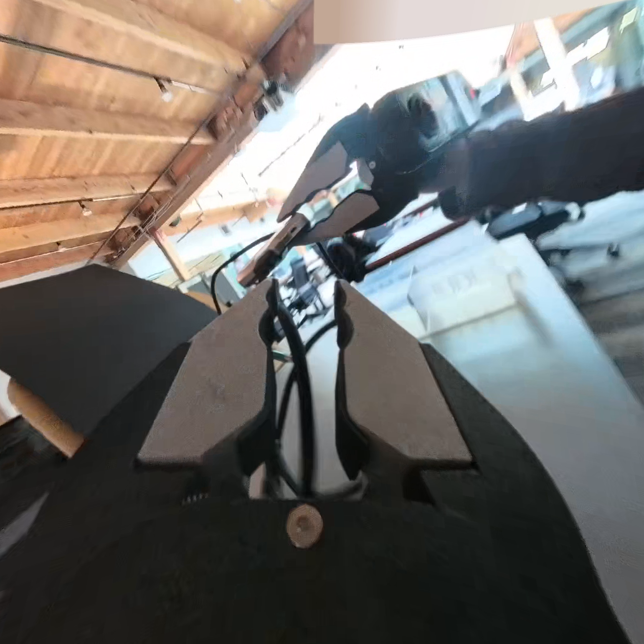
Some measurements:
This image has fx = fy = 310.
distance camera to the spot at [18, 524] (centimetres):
129
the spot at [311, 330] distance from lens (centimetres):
210
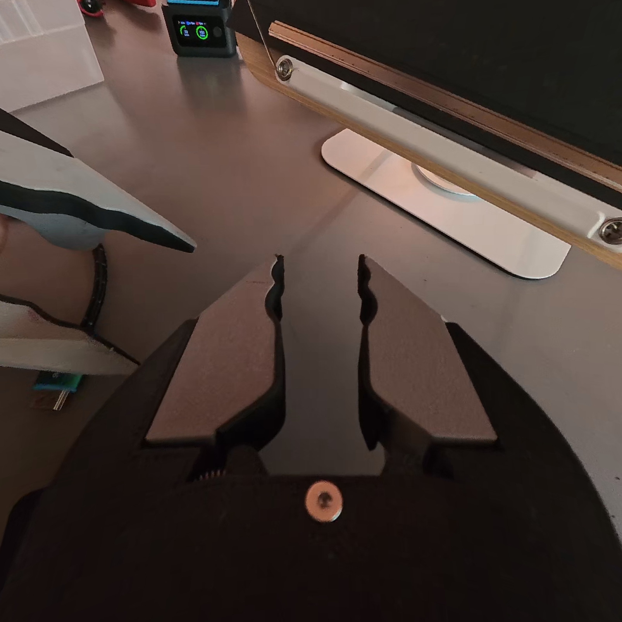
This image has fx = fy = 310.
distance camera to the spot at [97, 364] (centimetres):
13
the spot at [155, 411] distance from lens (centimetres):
7
